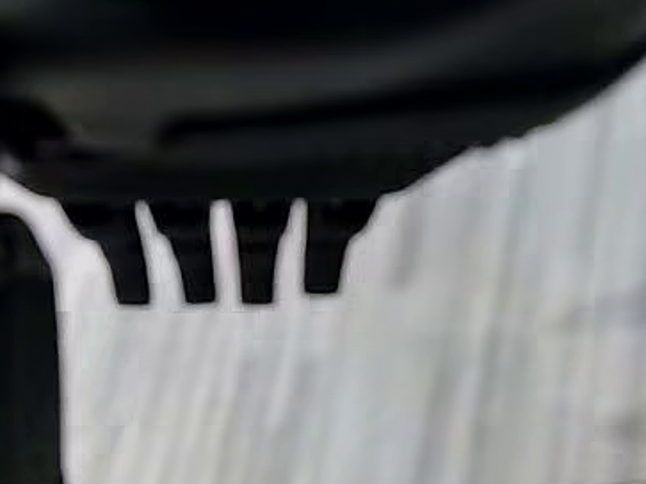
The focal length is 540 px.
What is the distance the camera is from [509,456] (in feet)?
2.00

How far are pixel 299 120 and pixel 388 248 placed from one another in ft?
2.44

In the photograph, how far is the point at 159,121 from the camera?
0.205 ft

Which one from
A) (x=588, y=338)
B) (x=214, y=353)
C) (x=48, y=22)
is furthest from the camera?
(x=214, y=353)

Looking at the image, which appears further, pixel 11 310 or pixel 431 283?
pixel 431 283

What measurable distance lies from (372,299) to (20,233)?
2.337ft

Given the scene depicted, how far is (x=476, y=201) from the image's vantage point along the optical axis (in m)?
0.75

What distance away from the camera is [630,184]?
2.157ft

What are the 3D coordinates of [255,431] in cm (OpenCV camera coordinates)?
(-10.7, 30.1, 81.7)

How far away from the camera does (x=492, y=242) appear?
0.72 metres

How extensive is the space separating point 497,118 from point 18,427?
3.57 inches

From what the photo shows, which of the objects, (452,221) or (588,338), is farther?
(452,221)

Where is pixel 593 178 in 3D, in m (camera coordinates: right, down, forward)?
(0.307, -0.069, 0.681)

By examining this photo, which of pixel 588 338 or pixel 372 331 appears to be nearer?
pixel 588 338

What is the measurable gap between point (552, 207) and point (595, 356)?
18.6cm

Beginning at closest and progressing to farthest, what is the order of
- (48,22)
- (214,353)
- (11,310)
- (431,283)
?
(48,22), (11,310), (431,283), (214,353)

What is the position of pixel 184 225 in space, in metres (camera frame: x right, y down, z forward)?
(-0.031, -0.004, 0.115)

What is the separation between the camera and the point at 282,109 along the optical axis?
2.45 inches

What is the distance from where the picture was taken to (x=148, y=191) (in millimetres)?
83

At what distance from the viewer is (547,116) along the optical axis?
0.07m

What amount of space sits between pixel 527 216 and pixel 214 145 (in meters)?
0.69

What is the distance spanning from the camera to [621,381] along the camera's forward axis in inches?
22.97
